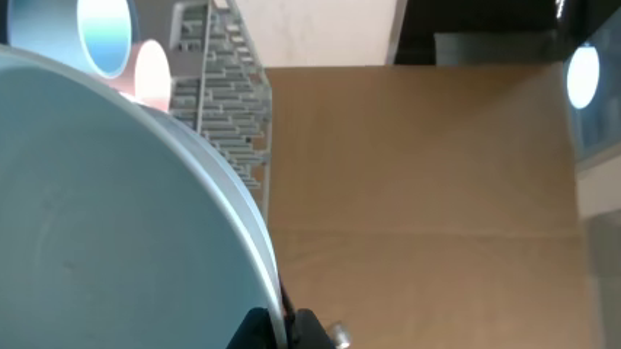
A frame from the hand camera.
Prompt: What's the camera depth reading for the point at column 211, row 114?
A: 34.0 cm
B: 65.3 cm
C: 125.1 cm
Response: B

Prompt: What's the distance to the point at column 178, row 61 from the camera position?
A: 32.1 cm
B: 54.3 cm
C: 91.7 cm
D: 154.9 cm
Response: B

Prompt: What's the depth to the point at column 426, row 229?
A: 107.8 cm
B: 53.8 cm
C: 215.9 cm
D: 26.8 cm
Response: A

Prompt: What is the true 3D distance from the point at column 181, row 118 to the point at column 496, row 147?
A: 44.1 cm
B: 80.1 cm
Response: B

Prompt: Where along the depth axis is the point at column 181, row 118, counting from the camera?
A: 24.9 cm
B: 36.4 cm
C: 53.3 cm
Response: C

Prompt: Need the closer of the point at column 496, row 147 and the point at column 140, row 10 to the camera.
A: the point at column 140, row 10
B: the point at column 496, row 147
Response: A

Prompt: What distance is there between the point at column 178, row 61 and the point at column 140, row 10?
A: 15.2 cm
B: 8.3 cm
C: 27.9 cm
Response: B

